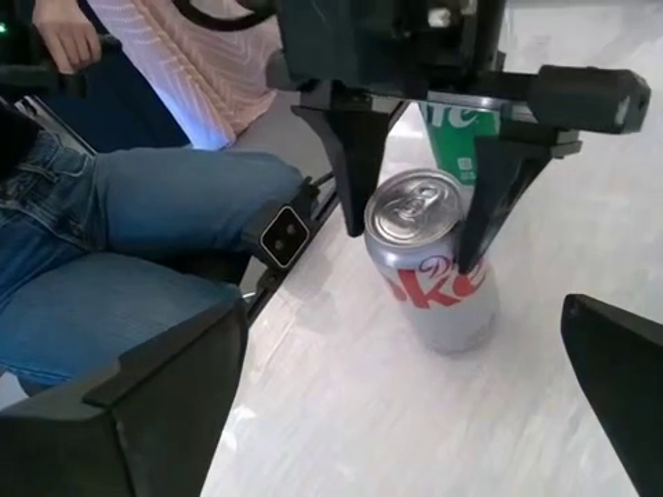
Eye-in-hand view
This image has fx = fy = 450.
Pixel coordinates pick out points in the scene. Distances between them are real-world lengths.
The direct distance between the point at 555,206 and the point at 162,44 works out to sixty-seven inches.
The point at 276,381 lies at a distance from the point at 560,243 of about nine inches.
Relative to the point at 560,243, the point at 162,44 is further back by fifty-three inches.
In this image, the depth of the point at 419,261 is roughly nine inches.
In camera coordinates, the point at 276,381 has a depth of fourteen inches.
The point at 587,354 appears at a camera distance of four inches.
